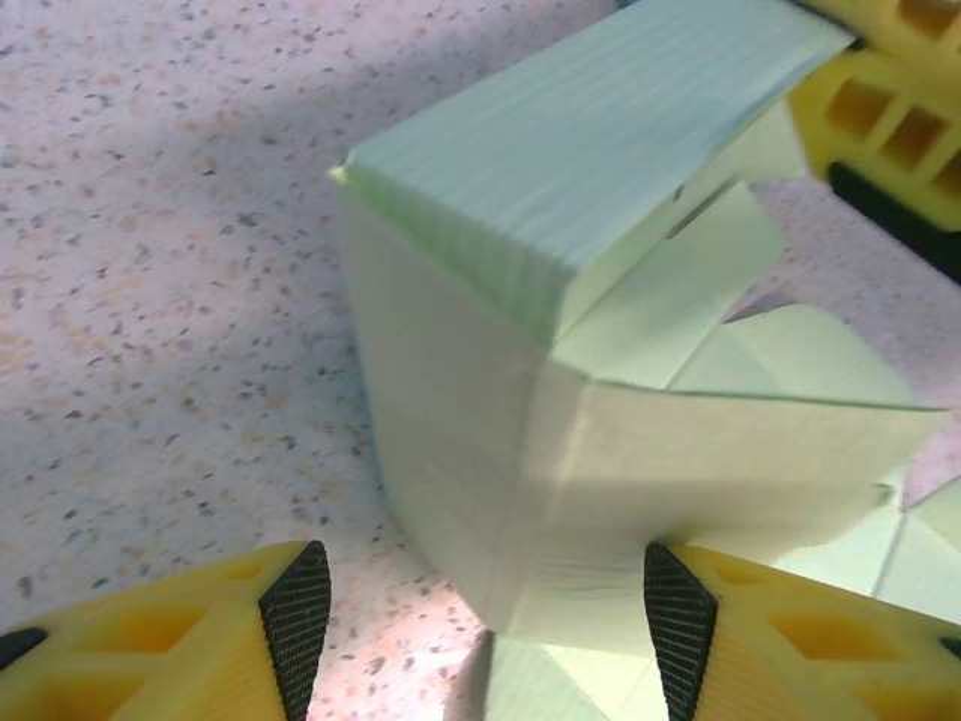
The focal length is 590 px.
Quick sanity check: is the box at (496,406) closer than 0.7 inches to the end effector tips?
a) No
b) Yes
a
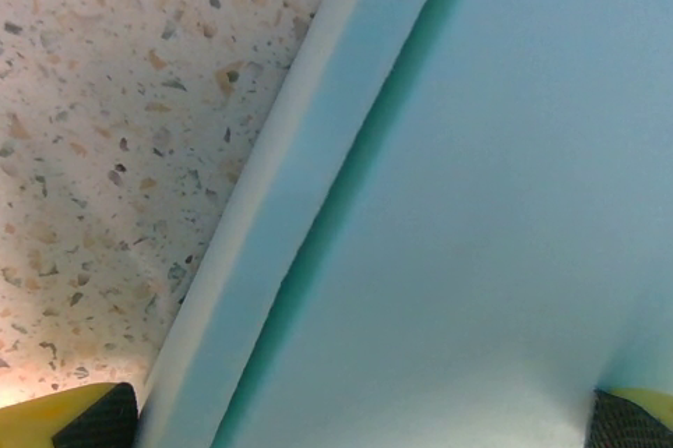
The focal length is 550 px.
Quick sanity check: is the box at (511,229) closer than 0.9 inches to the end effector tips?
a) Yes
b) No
b
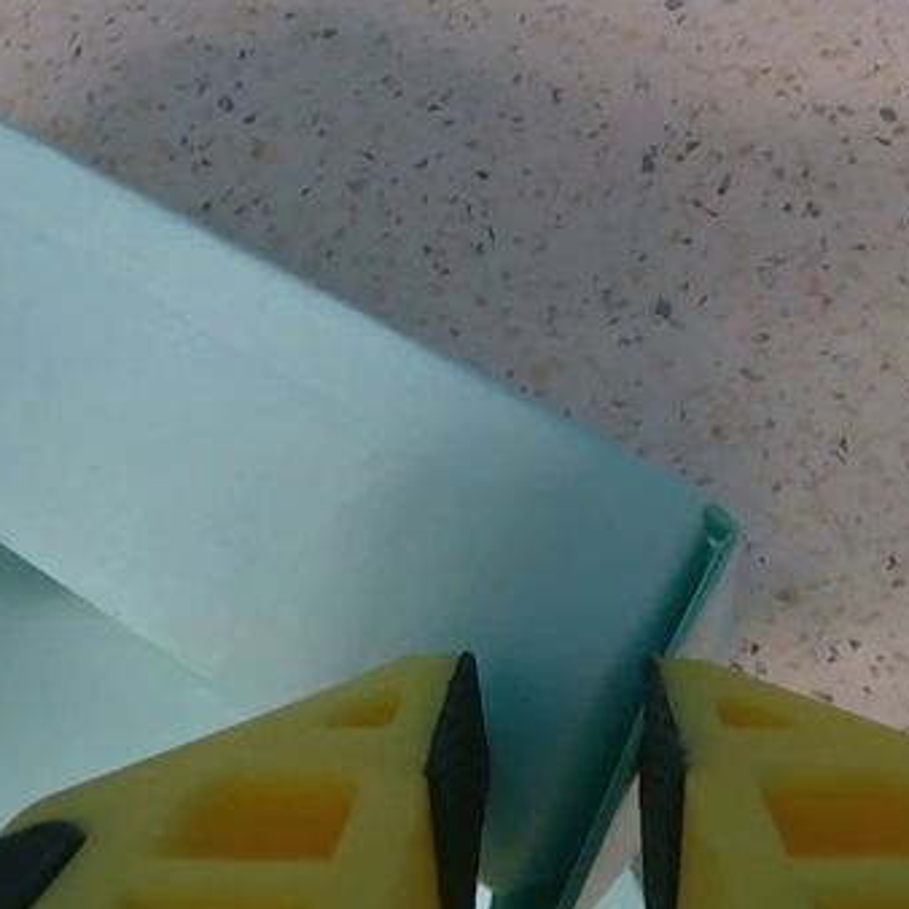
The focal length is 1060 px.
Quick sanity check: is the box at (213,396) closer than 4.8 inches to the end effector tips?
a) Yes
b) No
a
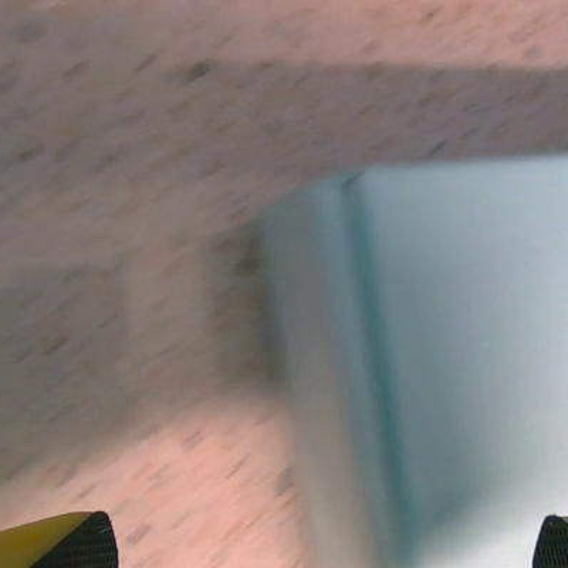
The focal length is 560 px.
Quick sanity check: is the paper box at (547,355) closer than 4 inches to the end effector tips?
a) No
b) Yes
b
